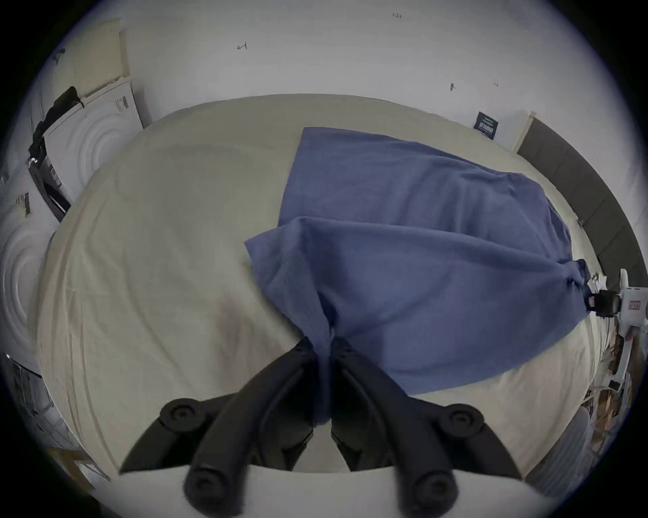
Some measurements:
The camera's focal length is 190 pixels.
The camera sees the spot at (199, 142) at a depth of 0.271 m.
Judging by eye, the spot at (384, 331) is 0.132 m from the camera.
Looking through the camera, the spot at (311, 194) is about 0.186 m away.
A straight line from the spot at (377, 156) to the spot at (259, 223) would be 0.184 m long.
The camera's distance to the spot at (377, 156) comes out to 0.232 m.
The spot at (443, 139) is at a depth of 0.371 m.
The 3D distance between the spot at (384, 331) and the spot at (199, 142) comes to 0.424 m.
